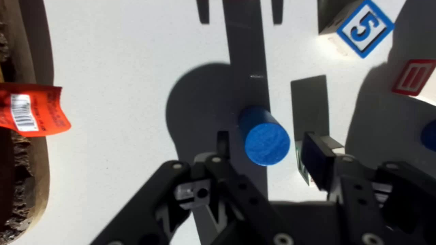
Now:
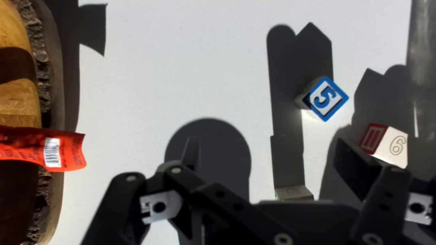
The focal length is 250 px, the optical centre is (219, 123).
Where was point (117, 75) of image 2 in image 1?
[95, 11]
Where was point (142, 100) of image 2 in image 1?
[131, 43]
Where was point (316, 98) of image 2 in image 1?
[354, 28]
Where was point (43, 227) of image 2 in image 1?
[31, 200]
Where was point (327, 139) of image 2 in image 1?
[357, 81]
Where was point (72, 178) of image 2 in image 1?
[56, 142]
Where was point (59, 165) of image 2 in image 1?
[35, 128]
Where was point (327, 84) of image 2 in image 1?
[369, 9]
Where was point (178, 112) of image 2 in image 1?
[178, 57]
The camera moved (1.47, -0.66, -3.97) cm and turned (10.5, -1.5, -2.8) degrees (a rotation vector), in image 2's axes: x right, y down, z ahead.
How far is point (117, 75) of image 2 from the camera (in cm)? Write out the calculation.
Same point in image 1: (95, 11)
Lens distortion: small
Corrected for the turn = (95, 11) rotated by (-10.5, 1.5, 2.8) degrees = (115, 58)
Disparity in y = 58 − 75 = -17 px
Pixels from centre = 58 − 123 = -65 px
Depth = (focal length × move down − pixels from centre × move ahead) / disparity = (250 × (-0.66) − (-65) × (-3.97)) / (-17) = (-165 − 258.05) / (-17) = -423.05 / (-17) = 24.9 cm
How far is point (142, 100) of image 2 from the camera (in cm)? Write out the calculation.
Same point in image 1: (131, 43)
Lens distortion: small
Corrected for the turn = (131, 43) rotated by (-10.5, 1.5, 2.8) degrees = (144, 88)
Disparity in y = 88 − 100 = -12 px
Pixels from centre = 88 − 123 = -35 px
Depth = (focal length × move down − pixels from centre × move ahead) / disparity = (250 × (-0.66) − (-35) × (-3.97)) / (-12) = (-165 − 138.95) / (-12) = -303.95 / (-12) = 25.3 cm
